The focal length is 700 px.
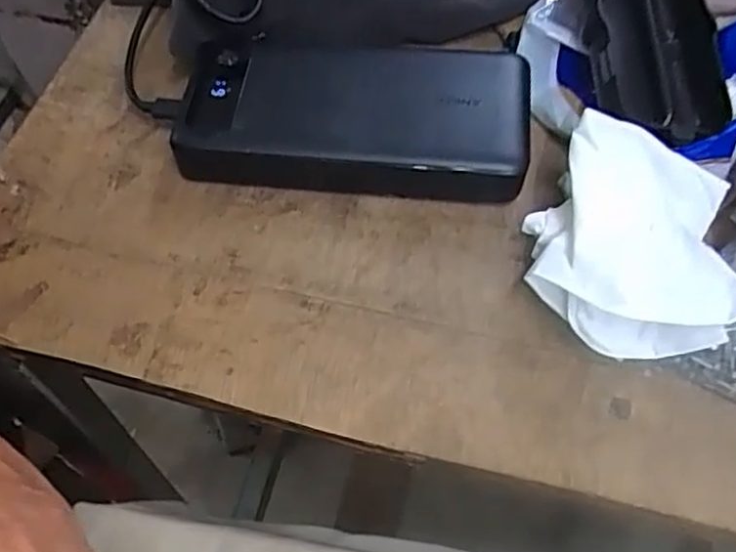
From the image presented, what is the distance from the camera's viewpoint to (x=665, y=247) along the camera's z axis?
26.6 cm

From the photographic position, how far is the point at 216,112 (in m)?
0.32

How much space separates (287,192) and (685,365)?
17.6cm

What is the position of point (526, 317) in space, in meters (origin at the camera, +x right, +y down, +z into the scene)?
(0.062, 0.017, 0.287)

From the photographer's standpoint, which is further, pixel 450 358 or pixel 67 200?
pixel 67 200

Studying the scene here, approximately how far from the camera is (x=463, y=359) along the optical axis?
276 mm

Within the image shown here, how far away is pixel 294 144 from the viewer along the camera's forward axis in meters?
0.30

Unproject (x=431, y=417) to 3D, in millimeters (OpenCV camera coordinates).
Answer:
(23, 53, 263)

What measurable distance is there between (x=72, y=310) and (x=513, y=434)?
184 mm

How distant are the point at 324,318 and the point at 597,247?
10.6 cm

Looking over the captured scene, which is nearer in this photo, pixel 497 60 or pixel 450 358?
pixel 450 358

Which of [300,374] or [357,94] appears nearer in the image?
[300,374]

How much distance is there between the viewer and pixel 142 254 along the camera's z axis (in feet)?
0.98

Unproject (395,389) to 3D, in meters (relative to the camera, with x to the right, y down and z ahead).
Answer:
(0.010, 0.044, 0.268)

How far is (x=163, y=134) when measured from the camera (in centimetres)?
33.1

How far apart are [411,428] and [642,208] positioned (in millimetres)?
119

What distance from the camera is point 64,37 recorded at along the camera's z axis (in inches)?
21.23

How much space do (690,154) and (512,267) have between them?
0.256ft

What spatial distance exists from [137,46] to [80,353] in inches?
7.06

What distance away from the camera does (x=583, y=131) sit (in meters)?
0.28

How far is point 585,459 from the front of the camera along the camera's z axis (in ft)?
0.84
